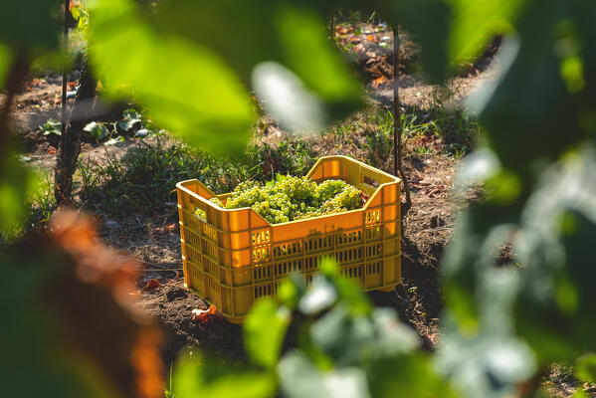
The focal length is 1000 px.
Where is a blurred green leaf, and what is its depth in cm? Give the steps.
Pixel: (266, 332)
Edge pixels: (262, 365), (270, 299)
Size in the image = √((270 − 262)² + (365 − 299)²) = 66 px
Actual size ≈ 7.6 cm
Distance = focal length × actual size / size in the image = 1000 × 7.6 / 66 = 115.2 cm
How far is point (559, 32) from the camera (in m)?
1.095
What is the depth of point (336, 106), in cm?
107.2
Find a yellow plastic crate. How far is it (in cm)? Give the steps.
Pixel: (292, 246)
Edge pixels: (182, 258), (399, 222)
Size in the image = √((399 − 182)² + (258 − 222)²) = 220 px
Actual size ≈ 57.7 cm
Distance = focal length × actual size / size in the image = 1000 × 57.7 / 220 = 262.3 cm
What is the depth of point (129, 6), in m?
1.092
